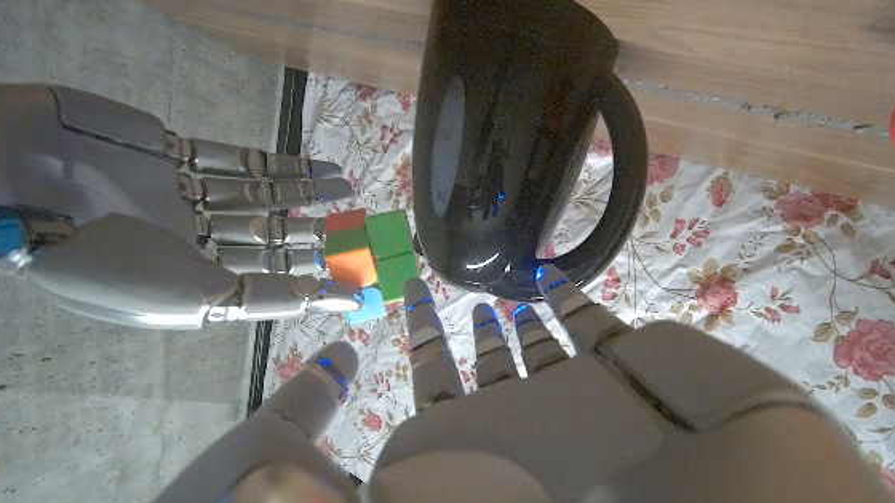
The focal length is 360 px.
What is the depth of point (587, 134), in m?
0.294
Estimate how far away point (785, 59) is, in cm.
23.1
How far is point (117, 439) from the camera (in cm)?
74.7
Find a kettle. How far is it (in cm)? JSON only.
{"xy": [509, 144], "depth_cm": 26.0}
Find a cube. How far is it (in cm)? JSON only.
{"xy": [369, 262], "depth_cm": 20.8}
